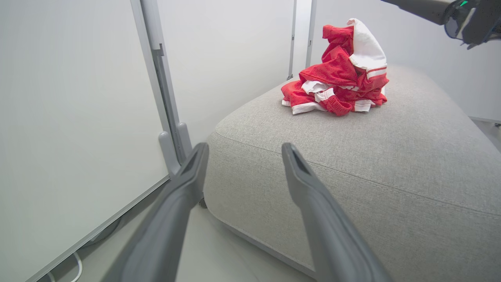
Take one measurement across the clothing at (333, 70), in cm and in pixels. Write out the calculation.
Actual size ~ 17.7 cm
Edges: (329, 25), (337, 115)
Size in the image = sqrt((337 - 329)**2 + (115 - 25)**2) = 90 px
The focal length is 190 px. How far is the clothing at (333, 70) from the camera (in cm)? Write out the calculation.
Distance from the camera = focal length * actual size / size in the image = 190 * 17.7 / 90 = 37.4 cm
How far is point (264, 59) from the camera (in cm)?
110.1
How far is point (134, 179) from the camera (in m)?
0.57
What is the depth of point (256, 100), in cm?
54.2
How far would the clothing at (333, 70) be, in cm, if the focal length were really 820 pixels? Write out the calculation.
Distance from the camera = focal length * actual size / size in the image = 820 * 17.7 / 90 = 161.3 cm
